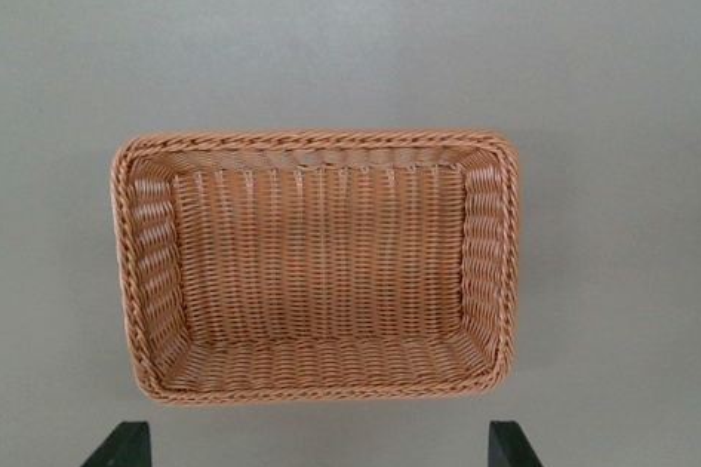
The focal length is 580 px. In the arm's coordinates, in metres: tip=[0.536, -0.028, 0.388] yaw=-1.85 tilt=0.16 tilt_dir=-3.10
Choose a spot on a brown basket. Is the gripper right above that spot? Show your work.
Brown basket: at (314, 141)
Spot straight below the gripper: (325, 186)
Error right in the image ≈ -0.006 m
Error up in the image ≈ 0.048 m
Image right, in the arm's axes = (cos(yaw), sin(yaw)) = (cos(-1.85), sin(-1.85)) = (-0.276, -0.961)
Image up, in the arm's axes = (-sin(yaw), cos(yaw)) = (0.961, -0.276)
Move = error right × image right + error up × image up = -0.006 × (-0.276, -0.961) + 0.048 × (0.961, -0.276) = (0.048, -0.007) m
Target = tip + move = (0.536, -0.028) + (0.048, -0.007) = (0.584, -0.035) m
Distance to move = √(0.048² + (-0.007)²) = 0.049 m
Lined up (within 0.02 m)? 0.049 ≥ 0.02, so no
